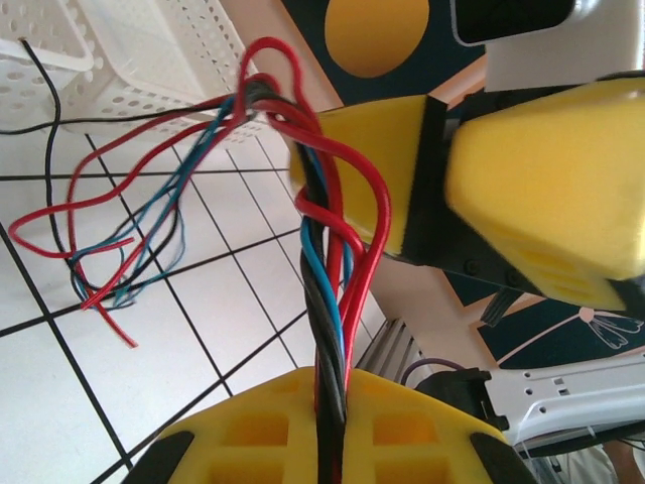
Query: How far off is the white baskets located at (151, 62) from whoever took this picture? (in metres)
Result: Close to 0.475 m.
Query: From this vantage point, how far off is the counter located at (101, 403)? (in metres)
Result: Its depth is about 0.248 m.
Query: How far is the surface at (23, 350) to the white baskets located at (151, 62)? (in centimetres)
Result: About 37.5 cm apart.
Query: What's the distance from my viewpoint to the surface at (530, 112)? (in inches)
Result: Maybe 2.8 in.
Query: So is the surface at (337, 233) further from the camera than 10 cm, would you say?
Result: no
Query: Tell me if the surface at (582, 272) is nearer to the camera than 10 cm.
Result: yes
